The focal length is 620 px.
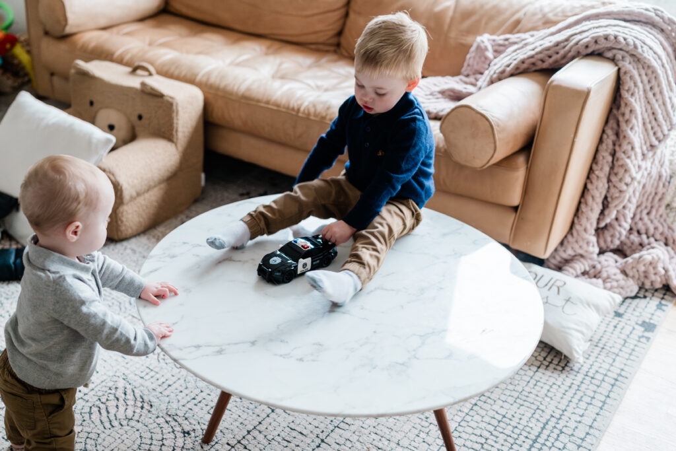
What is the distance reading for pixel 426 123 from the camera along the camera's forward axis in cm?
137

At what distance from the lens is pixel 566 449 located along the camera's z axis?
134cm

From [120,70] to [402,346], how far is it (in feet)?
5.14

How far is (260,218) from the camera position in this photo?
52.4 inches

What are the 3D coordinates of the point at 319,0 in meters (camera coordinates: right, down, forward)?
(-0.07, -0.89, 2.44)

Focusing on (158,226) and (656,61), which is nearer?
(656,61)

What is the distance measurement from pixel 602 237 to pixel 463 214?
0.47 metres

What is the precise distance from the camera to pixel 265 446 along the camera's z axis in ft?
4.27

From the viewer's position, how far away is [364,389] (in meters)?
0.95

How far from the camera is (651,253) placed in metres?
1.88

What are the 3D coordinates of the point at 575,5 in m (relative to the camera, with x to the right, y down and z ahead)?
(0.79, -0.73, 2.04)

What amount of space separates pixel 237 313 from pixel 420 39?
0.65 meters

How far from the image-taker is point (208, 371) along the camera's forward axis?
0.97 meters

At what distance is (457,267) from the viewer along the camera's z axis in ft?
4.21

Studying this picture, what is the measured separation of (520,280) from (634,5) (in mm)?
1059

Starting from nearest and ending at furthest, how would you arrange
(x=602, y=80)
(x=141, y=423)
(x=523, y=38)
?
(x=141, y=423)
(x=602, y=80)
(x=523, y=38)

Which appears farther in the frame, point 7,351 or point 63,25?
point 63,25

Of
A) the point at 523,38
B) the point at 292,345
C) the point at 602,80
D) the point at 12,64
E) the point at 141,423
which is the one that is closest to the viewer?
the point at 292,345

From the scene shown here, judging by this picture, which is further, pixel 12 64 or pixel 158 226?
pixel 12 64

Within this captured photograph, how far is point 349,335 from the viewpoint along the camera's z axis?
1067mm

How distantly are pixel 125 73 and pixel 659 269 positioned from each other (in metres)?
1.83

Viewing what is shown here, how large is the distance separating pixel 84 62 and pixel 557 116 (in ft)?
5.19

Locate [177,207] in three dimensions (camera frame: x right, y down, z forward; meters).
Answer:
(-0.55, -0.06, 2.12)
